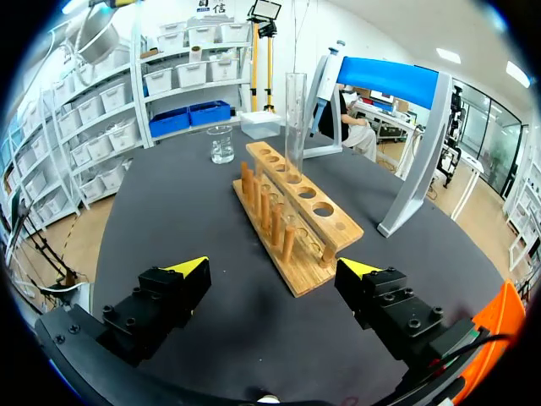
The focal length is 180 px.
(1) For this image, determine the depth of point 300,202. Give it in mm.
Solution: The depth is 185 mm.
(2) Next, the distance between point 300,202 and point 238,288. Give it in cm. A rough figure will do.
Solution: ~12 cm
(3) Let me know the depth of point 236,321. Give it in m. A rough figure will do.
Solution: Its depth is about 0.16 m.
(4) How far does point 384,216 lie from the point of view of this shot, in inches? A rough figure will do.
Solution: Its depth is about 11 in.
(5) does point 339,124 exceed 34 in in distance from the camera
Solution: No.
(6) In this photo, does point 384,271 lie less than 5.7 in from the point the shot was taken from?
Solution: Yes.
